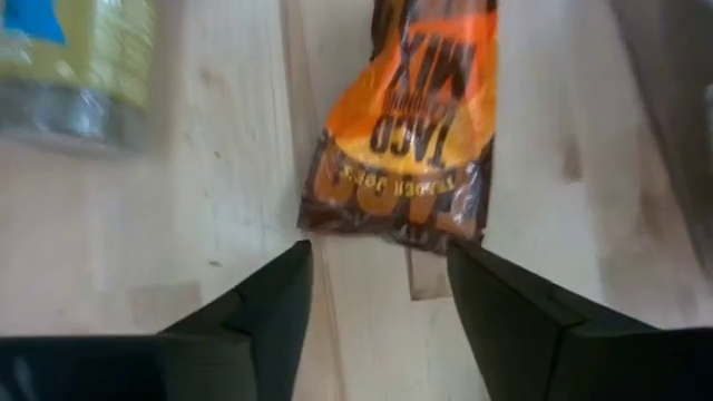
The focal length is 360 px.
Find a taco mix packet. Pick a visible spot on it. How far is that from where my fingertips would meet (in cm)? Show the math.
Where the fingertips would meet: pixel (389, 261), depth ~ 10.9 cm
Taco mix packet: pixel (414, 142), depth ~ 14.7 cm
Forward = object depth - fingertip depth = 14.7 - 10.9 = 3.8 cm
Right of the fingertips ~ 1.4 cm
Down from the fingertips ~ -4.2 cm
Total distance = sqrt(forward**2 + right**2 + down**2) = sqrt(3.8**2 + 1.4**2 + (-4.2)**2) = 5.8 cm
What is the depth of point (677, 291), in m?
0.16
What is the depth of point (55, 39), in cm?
11.2
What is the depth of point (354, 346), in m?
0.15
